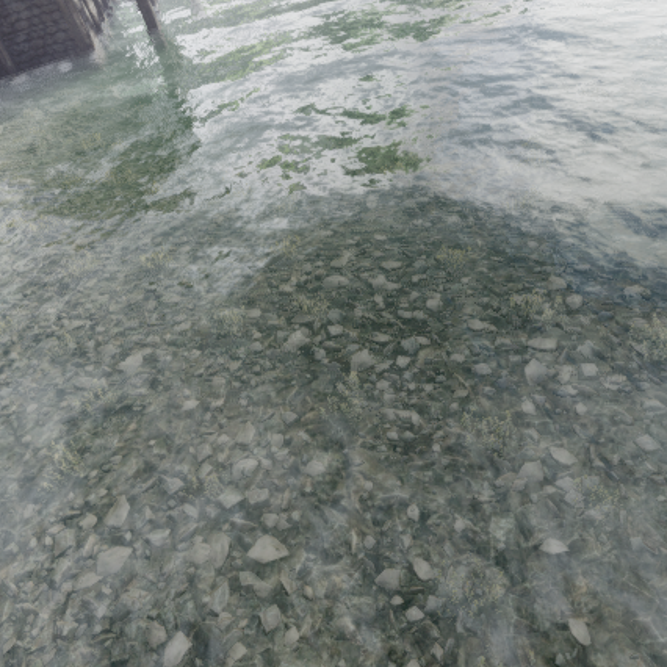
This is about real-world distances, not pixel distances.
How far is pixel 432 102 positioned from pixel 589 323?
6.18 metres

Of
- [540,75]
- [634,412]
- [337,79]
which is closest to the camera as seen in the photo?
[634,412]

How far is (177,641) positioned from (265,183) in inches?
259

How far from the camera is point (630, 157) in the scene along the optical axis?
6.77 meters

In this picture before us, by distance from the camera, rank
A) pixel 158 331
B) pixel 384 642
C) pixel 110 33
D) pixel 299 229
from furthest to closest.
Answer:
pixel 110 33 → pixel 299 229 → pixel 158 331 → pixel 384 642

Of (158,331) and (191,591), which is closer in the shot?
(191,591)

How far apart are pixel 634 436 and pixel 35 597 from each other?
468 cm

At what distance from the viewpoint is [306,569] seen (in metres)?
3.61

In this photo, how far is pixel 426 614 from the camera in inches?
130

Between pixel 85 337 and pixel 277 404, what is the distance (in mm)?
2759

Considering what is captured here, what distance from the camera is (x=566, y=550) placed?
3.45 meters

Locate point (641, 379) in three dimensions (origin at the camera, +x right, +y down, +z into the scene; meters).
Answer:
(2.53, 0.37, 4.22)

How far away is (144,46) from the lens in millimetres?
17658

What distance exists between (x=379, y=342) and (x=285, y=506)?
1.92m

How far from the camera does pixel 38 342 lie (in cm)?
596

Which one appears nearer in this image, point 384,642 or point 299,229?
point 384,642

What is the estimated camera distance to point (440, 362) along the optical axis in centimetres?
480

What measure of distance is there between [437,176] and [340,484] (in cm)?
507

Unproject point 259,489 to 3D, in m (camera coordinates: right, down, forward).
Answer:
(-0.61, 1.25, 4.06)

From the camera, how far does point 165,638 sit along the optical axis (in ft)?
11.1

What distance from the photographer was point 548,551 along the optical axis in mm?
3455

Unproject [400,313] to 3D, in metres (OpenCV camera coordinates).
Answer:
(0.70, -0.22, 5.36)

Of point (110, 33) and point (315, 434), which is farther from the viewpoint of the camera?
point (110, 33)
